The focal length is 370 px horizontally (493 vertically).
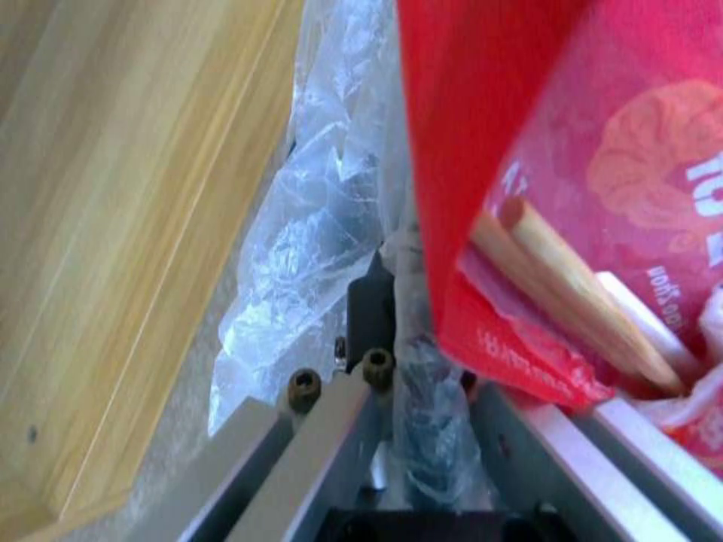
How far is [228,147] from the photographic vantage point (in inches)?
15.43

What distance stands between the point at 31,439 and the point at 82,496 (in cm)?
6.7

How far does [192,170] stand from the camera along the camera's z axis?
1.250ft

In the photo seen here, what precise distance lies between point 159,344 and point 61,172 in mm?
179

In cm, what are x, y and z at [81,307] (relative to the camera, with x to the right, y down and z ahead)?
(-29.1, 2.8, 38.0)

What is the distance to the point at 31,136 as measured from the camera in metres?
0.417

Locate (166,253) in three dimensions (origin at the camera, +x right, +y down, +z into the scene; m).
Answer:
(-0.198, -0.015, 0.375)

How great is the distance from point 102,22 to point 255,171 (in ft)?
0.691

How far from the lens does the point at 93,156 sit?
39.9 cm

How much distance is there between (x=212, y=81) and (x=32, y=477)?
14.02 inches

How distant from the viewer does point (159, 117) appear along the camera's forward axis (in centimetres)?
39.3

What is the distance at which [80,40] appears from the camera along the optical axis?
421mm

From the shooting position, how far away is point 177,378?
0.460 meters

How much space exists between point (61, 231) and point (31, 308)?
69 mm

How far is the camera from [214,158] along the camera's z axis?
1.249ft

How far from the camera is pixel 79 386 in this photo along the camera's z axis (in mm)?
372

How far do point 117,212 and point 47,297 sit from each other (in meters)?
0.103

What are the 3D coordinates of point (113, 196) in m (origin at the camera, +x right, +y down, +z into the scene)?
(-0.264, -0.061, 0.390)
